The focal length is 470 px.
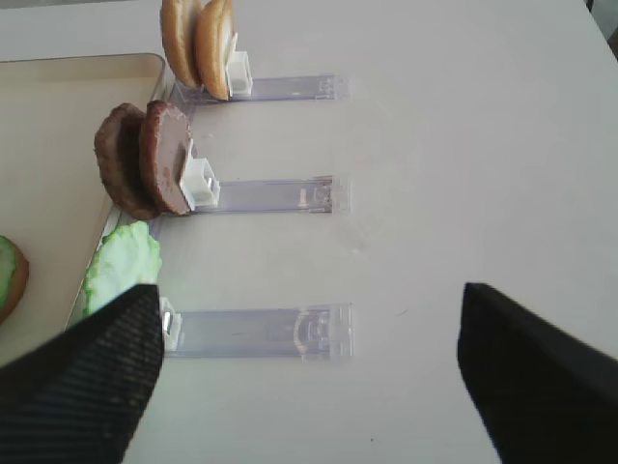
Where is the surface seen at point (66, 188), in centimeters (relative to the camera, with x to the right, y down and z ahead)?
(-22.9, -2.6, 44.3)

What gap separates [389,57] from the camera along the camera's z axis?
1.725 ft

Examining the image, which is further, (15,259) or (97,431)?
(15,259)

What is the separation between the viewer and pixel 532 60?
1.644ft

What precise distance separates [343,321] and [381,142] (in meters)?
0.18

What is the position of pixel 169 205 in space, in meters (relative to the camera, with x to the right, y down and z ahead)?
(-0.110, -0.008, 0.364)

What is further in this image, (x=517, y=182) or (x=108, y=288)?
(x=517, y=182)

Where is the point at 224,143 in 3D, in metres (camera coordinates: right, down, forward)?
(-0.086, -0.072, 0.466)

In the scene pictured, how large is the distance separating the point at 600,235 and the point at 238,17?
47.7 centimetres

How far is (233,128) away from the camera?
47.8 centimetres

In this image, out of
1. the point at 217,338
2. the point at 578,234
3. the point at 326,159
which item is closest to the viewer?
the point at 217,338

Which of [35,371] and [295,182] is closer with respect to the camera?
[35,371]

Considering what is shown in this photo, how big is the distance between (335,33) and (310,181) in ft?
0.77

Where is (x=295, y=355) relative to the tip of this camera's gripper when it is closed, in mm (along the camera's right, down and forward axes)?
(-11, 72, 207)

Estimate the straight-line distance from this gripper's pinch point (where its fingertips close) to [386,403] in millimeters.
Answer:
213

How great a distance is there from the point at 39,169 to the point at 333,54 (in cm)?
33.0

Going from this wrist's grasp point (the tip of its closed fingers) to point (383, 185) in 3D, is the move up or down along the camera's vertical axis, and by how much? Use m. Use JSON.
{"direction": "up", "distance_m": 0.053}

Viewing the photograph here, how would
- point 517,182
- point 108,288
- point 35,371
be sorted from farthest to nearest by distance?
point 517,182 → point 108,288 → point 35,371

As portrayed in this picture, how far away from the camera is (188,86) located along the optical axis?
466mm

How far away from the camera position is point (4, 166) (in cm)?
46.8

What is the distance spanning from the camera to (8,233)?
1.362 feet

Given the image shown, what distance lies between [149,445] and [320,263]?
6.68 inches

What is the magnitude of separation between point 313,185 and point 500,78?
9.14 inches

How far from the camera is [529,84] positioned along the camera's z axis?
478 mm

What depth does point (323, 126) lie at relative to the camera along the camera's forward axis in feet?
1.53

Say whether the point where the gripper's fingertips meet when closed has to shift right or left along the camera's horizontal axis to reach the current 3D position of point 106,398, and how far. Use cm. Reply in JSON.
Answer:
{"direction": "left", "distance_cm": 4.0}

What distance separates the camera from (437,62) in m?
0.51
